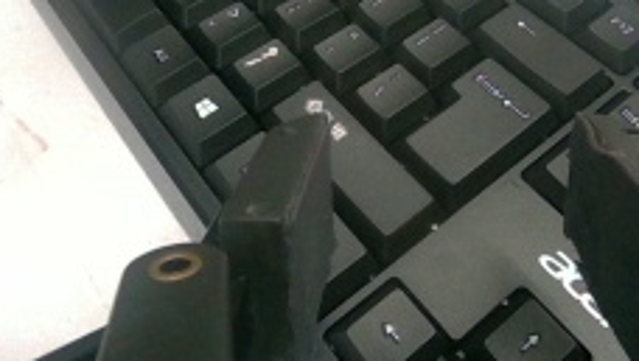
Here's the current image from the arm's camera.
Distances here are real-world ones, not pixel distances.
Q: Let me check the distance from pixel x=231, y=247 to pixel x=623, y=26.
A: Straight line: 12.8 cm.
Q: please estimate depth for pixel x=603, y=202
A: 8.2 cm, roughly.
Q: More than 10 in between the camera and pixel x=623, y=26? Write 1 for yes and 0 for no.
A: 0
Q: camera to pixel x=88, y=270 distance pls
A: It's about 15.9 cm away.
